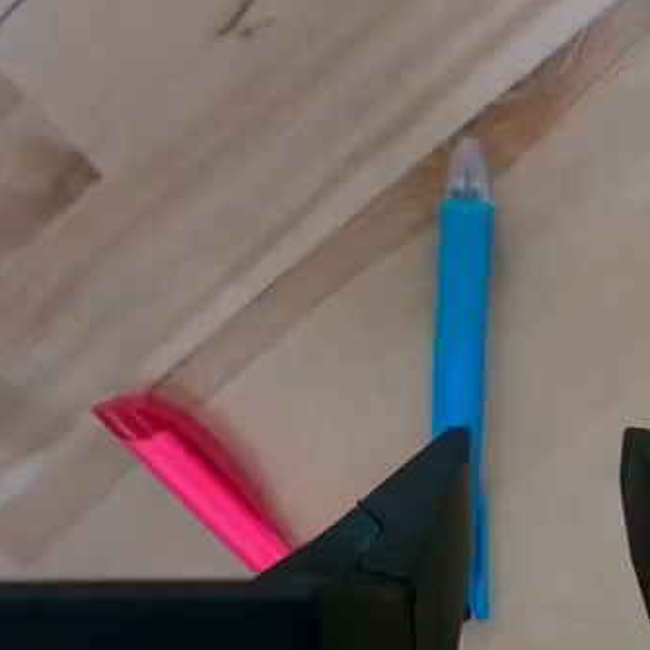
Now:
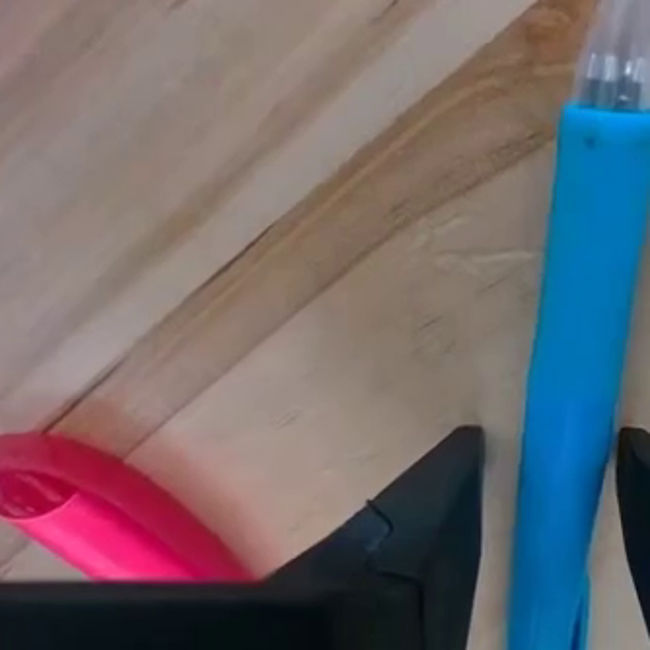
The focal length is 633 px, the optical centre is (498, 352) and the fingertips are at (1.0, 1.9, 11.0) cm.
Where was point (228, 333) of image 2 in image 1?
[257, 336]
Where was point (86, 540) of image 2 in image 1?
[167, 459]
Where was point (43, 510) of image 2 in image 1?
[145, 438]
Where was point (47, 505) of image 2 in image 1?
[148, 434]
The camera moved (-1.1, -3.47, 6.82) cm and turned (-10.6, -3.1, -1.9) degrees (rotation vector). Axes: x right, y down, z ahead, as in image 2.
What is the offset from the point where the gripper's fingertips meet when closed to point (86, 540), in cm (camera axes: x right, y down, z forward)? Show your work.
Same point in image 1: (167, 459)
Lens distortion: small
Corrected for the turn = (167, 459) rotated by (10.6, 3.1, 1.9) degrees = (212, 330)
Shift in y = 330 - 540 = -210 px
Pixels from centre = 330 - 352 = -22 px
Depth = (focal length × move down - pixels from centre × move ahead) / shift = (633 × (-3.47) - (-22) × 6.82) / (-210) = (-2196.51 - (-150.04)) / (-210) = -2046.47 / (-210) = 9.7 cm
Right of the camera = (x - centre x) × depth / focal length = (86 - 498) × 9.7 / 633 = -6.3 cm
Down from the camera = (y - centre y) × depth / focal length = (540 - 352) × 9.7 / 633 = 2.9 cm
Offset = (right, down, depth) - fingertips = (-6.3, 2.9, 9.7) - (1.0, 1.9, 11.0) = (-7.3, 1.0, -1.3) cm
Between the fingers? no
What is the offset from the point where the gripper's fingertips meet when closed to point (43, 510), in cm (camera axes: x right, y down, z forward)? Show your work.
Same point in image 1: (145, 438)
Lens distortion: small
Corrected for the turn = (145, 438) rotated by (10.6, 3.1, 1.9) degrees = (190, 309)
Shift in y = 309 - 510 = -201 px
Pixels from centre = 309 - 352 = -43 px
Depth = (focal length × move down - pixels from centre × move ahead) / shift = (633 × (-3.47) - (-43) × 6.82) / (-201) = (-2196.51 - (-293.26)) / (-201) = -1903.25 / (-201) = 9.5 cm
Right of the camera = (x - centre x) × depth / focal length = (43 - 498) × 9.5 / 633 = -6.8 cm
Down from the camera = (y - centre y) × depth / focal length = (510 - 352) × 9.5 / 633 = 2.4 cm
Offset = (right, down, depth) - fingertips = (-6.8, 2.4, 9.5) - (1.0, 1.9, 11.0) = (-7.8, 0.5, -1.5) cm
Between the fingers? no
